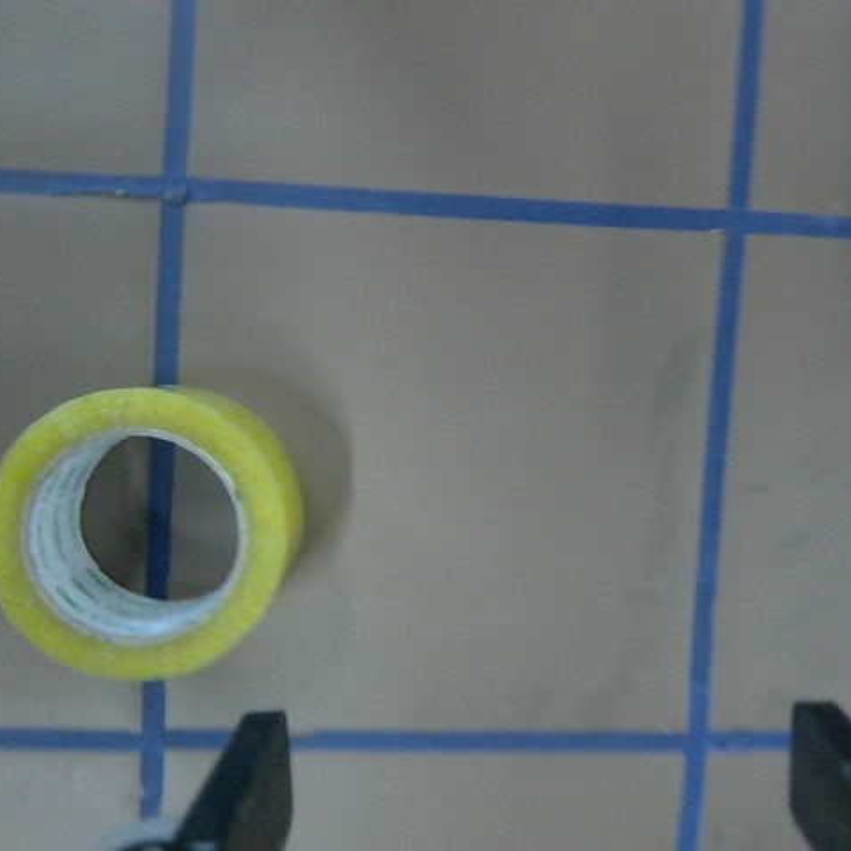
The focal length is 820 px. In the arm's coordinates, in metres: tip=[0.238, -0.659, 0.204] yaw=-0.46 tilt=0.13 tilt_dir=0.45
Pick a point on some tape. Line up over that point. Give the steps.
Tape: pixel (98, 628)
Where the gripper would land: (467, 560)
Offset right in the image ≈ -0.144 m
Offset up in the image ≈ -0.014 m
Image right, in the arm's axes = (cos(yaw), sin(yaw)) = (cos(-0.46), sin(-0.46)) = (0.896, -0.444)
Image up, in the arm's axes = (-sin(yaw), cos(yaw)) = (0.444, 0.896)
Move = offset right × image right + offset up × image up = -0.144 × (0.896, -0.444) + (-0.014) × (0.444, 0.896) = (-0.135, 0.051) m
Goal = tip + move = (0.238, -0.659) + (-0.135, 0.051) = (0.103, -0.608) m
Distance to move = √((-0.135)² + 0.051²) = 0.144 m
Lined up already (within 0.02 m)? 0.144 ≥ 0.02, so no
